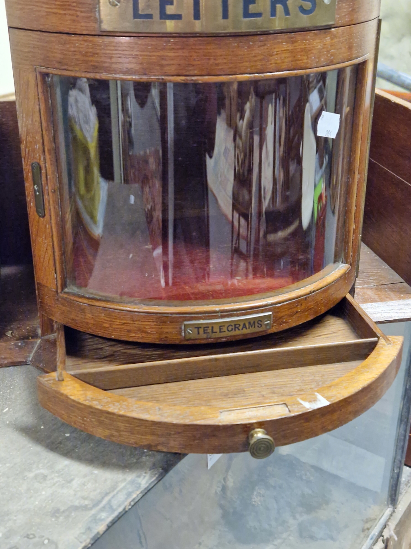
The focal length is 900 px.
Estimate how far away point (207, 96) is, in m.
0.757
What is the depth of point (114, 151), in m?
0.783
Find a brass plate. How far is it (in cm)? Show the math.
Position in the image: (226, 326)
Endpoints: (183, 332), (271, 321)
Apparent size = √((271 − 183)² + (332 − 321)²) = 89 px
True size ≈ 7.8 cm
Depth = focal length × true size ÷ apparent size = 900 × 7.8 ÷ 89 = 78.9 cm
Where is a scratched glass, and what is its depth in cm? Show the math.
Position in the image: (201, 185)
Endpoints: (60, 196), (348, 172)
Apparent size = √((348 − 60)² + (196 − 172)²) = 289 px
True size ≈ 25.9 cm
Depth = focal length × true size ÷ apparent size = 900 × 25.9 ÷ 289 = 80.7 cm
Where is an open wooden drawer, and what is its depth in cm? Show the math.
Position in the image: (227, 386)
Endpoints: (40, 402), (397, 369)
Apparent size = √((397 − 40)² + (402 − 369)²) = 359 px
True size ≈ 31.0 cm
Depth = focal length × true size ÷ apparent size = 900 × 31.0 ÷ 359 = 77.7 cm
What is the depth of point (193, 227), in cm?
85.7
